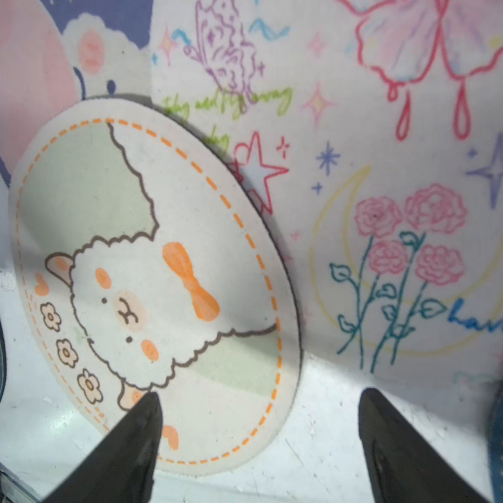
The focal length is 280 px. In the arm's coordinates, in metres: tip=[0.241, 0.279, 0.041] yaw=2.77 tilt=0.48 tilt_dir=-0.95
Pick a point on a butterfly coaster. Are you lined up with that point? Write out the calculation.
Butterfly coaster: pixel (427, 173)
Where the gripper would land: (284, 365)
Offset right in the picture ≈ 0.044 m
Offset up in the picture ≈ 0.072 m
Picture right, in the arm's axes = (cos(yaw), sin(yaw)) = (cos(2.77), sin(2.77)) = (-0.932, 0.363)
Picture up, in the arm's axes = (-sin(yaw), cos(yaw)) = (-0.363, -0.932)
Move = offset right × picture right + offset up × picture up = 0.044 × (-0.932, 0.363) + 0.072 × (-0.363, -0.932) = (-0.067, -0.051) m
Target = tip + move = (0.241, 0.279) + (-0.067, -0.051) = (0.174, 0.228) m
Distance to move = √((-0.067)² + (-0.051)²) = 0.084 m
Lined up (within 0.02 m)? 0.084 ≥ 0.02, so no
